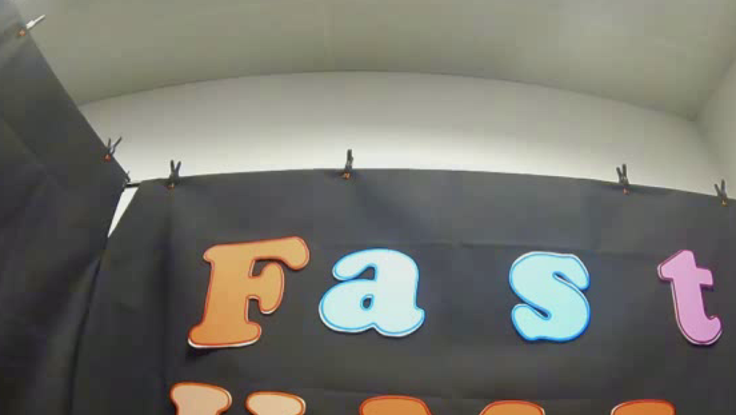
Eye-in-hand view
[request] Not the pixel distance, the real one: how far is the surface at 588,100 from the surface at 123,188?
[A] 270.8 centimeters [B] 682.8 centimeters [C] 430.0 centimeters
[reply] A
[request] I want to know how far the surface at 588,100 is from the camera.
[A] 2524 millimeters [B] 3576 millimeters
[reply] A
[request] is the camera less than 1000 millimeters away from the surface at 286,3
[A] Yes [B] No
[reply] B
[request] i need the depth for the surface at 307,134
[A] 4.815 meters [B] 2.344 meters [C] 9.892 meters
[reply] B
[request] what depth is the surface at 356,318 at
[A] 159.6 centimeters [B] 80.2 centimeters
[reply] B
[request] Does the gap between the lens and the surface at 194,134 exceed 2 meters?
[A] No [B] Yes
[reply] B
